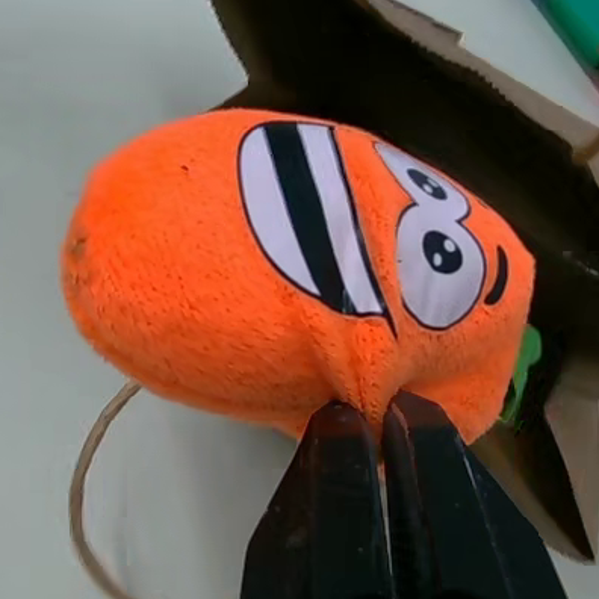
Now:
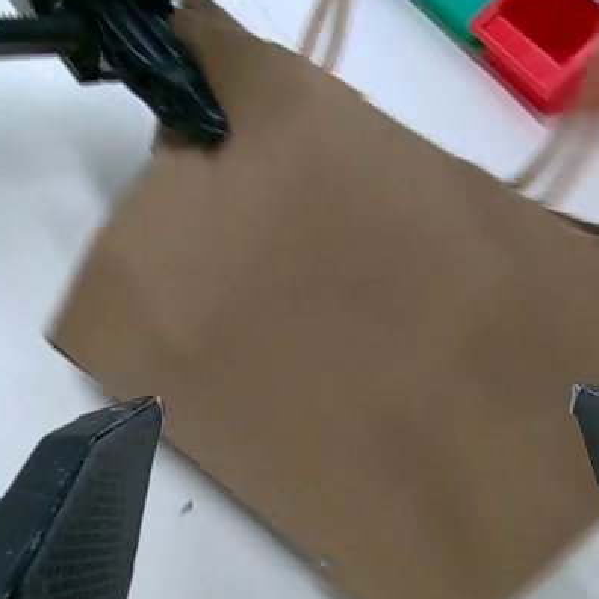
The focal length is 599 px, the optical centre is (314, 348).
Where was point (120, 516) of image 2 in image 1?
on the gripper
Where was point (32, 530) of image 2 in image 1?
on the gripper
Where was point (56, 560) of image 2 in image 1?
on the gripper
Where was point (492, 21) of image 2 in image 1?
out of view
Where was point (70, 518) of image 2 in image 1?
on the gripper
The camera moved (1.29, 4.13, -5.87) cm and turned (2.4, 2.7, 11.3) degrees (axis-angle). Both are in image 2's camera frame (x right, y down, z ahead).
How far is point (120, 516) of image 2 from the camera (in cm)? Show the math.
In image 1: it moves with the camera, so can't triangulate
Depth by eye ≈ 8.2 cm
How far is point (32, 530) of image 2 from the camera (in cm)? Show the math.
In image 1: it moves with the camera, so can't triangulate
Depth by eye ≈ 6.2 cm
